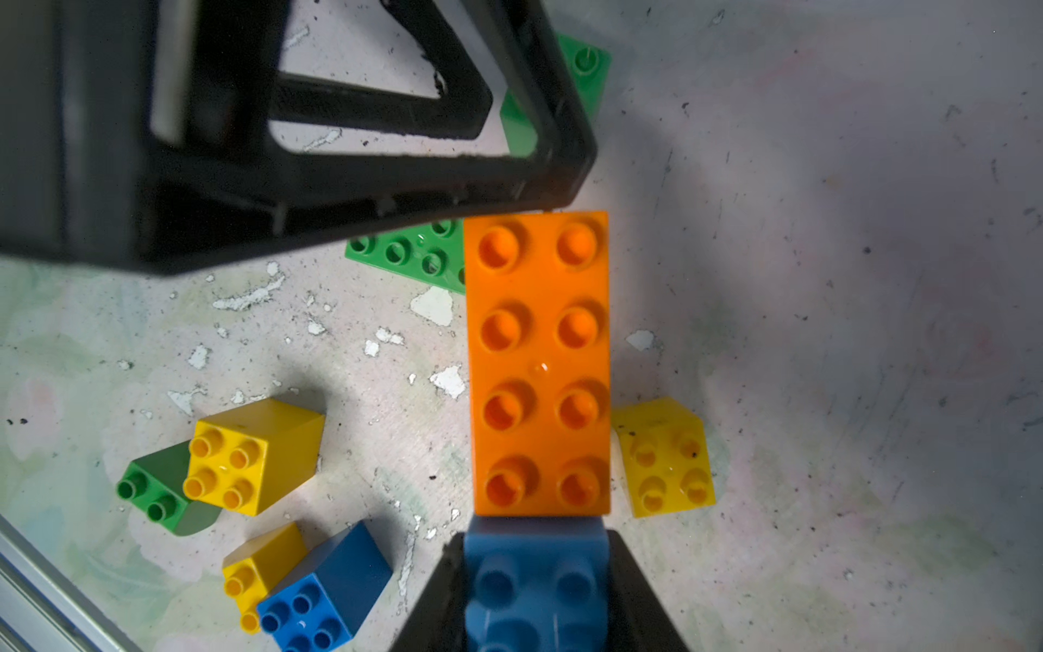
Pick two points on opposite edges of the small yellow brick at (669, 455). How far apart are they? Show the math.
True span ≈ 3.2 cm
Edges: (624, 466), (707, 447)
Span in pixels = sqrt((707 - 624)^2 + (466 - 447)^2) = 85 px
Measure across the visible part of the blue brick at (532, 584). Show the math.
True span ≈ 3.0 cm
Edges: (467, 584), (608, 584)
Span in pixels = 608 - 467 = 141 px
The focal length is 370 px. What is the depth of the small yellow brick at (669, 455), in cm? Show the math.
Distance from the camera = focal length * true span / span in pixels = 370 * 3.2 / 85 = 13.9 cm
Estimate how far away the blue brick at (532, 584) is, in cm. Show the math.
Distance from the camera = focal length * true span / span in pixels = 370 * 3.0 / 141 = 7.9 cm
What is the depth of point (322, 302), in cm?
18.4
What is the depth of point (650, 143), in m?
0.171
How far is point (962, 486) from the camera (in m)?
0.173
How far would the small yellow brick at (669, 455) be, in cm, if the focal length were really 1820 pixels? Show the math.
Distance from the camera = focal length * true span / span in pixels = 1820 * 3.2 / 85 = 68.5 cm
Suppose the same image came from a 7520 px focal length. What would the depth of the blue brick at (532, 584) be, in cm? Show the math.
Distance from the camera = focal length * true span / span in pixels = 7520 * 3.0 / 141 = 160.0 cm
